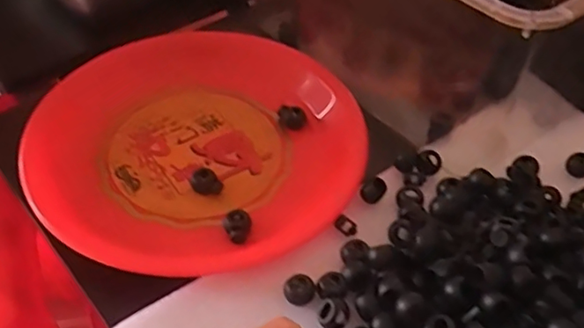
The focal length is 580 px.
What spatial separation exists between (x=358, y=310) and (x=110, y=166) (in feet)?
0.67

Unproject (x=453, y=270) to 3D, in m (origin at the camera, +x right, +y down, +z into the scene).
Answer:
(0.086, 0.057, 0.311)

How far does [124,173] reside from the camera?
0.40m

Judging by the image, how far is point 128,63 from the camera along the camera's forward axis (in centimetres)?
45.9

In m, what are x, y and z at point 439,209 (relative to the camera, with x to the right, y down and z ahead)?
(0.089, 0.028, 0.353)

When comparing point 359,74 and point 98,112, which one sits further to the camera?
point 359,74

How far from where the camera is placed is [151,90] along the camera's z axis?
0.46m

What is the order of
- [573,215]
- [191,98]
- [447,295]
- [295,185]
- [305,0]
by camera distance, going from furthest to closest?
[305,0], [191,98], [295,185], [573,215], [447,295]

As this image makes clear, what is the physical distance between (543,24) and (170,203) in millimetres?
250

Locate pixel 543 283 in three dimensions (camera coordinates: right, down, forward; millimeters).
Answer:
(129, 61, 298)

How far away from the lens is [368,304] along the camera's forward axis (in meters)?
0.32

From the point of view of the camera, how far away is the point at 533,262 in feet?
1.00

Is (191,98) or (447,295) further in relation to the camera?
(191,98)

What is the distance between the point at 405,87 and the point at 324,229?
169 mm

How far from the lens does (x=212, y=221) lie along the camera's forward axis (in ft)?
1.24

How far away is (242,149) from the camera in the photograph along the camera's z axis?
0.42 m

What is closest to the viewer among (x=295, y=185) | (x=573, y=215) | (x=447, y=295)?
(x=447, y=295)

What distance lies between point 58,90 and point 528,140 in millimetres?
348

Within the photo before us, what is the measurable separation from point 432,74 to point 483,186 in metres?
0.13

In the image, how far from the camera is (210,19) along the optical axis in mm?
554

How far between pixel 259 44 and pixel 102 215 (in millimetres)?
187

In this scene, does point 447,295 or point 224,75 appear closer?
point 447,295

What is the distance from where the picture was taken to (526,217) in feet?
1.15
